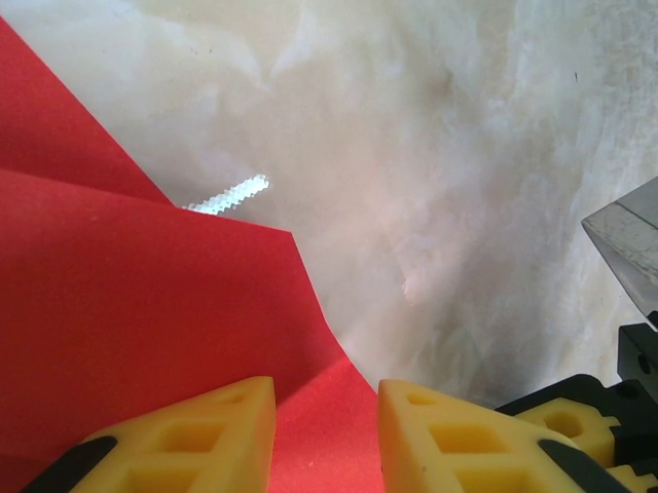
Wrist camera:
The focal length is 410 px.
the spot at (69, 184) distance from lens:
0.07 m
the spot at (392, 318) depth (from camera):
0.12 m
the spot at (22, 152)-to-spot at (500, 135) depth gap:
0.09 m
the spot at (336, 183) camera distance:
0.11 m
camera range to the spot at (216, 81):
0.09 m
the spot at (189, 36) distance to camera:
0.08 m
